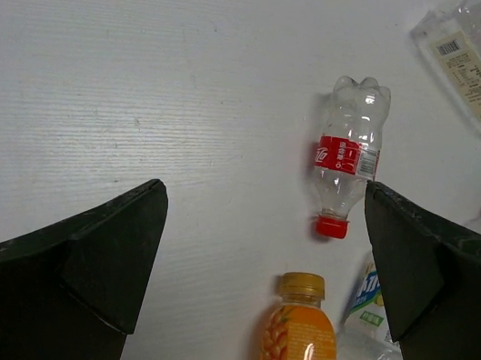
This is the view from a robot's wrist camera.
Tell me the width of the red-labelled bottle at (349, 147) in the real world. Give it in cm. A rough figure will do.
Approximately 6 cm
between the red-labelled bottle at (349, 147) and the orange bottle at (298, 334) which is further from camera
The red-labelled bottle
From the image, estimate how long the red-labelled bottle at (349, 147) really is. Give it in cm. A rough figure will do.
Approximately 16 cm
